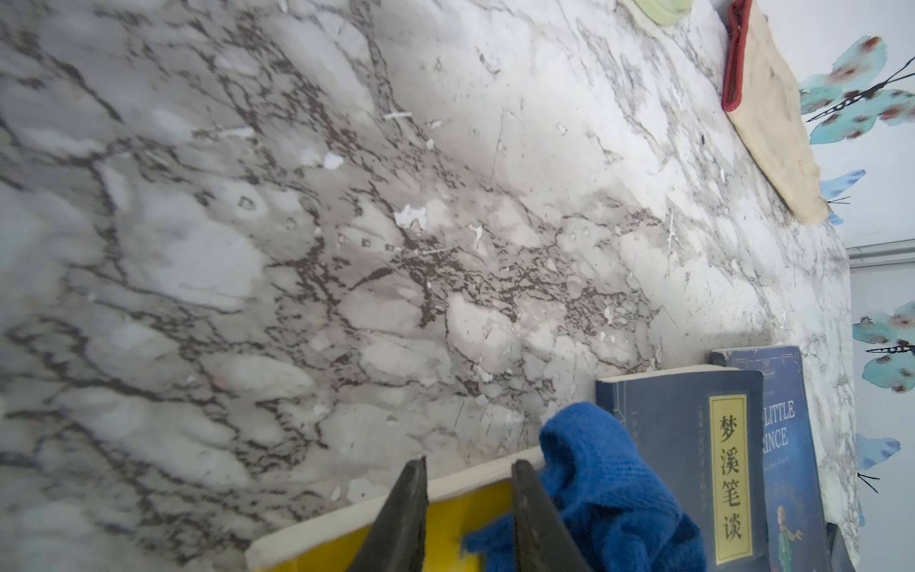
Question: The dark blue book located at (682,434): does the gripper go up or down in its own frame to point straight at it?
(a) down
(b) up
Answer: a

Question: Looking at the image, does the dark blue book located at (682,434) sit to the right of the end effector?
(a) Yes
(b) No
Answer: a

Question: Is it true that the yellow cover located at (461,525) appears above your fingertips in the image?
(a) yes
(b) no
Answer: b

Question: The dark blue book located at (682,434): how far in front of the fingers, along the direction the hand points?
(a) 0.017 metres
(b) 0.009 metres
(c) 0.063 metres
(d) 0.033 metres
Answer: c

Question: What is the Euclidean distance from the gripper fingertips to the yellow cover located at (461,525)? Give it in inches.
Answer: 0.6 inches

